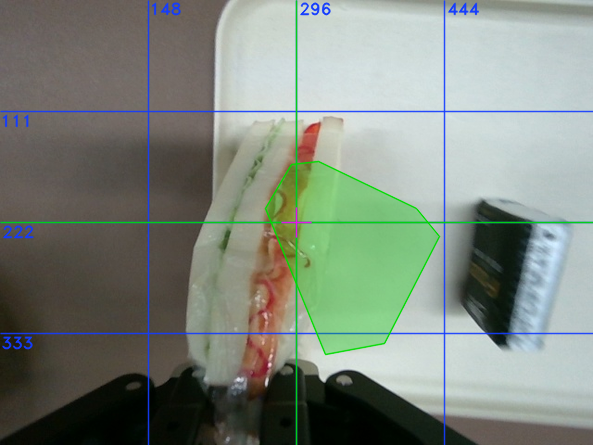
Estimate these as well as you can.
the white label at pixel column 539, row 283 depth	17.9 cm
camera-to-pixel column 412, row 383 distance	26.6 cm
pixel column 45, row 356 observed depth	27.6 cm
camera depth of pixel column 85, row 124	22.9 cm
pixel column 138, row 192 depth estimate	23.9 cm
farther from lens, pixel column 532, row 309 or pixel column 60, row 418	Pixel column 532, row 309
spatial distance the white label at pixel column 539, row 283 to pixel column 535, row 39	13.9 cm
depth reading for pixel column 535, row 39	20.5 cm
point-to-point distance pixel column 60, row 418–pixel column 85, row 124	19.4 cm
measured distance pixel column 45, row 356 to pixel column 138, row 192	15.6 cm
